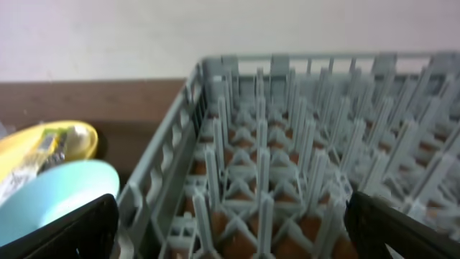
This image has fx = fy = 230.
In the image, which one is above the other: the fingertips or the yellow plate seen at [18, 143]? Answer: The yellow plate seen at [18, 143]
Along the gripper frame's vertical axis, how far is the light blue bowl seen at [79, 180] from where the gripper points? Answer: 10.5 cm down
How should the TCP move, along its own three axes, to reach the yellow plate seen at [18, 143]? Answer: 34.8 cm left, then 11.0 cm down, then 26.2 cm forward
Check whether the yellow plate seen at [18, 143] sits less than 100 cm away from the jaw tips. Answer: Yes
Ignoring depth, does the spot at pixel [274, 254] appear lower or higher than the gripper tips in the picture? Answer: Lower
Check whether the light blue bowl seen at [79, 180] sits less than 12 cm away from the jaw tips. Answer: No
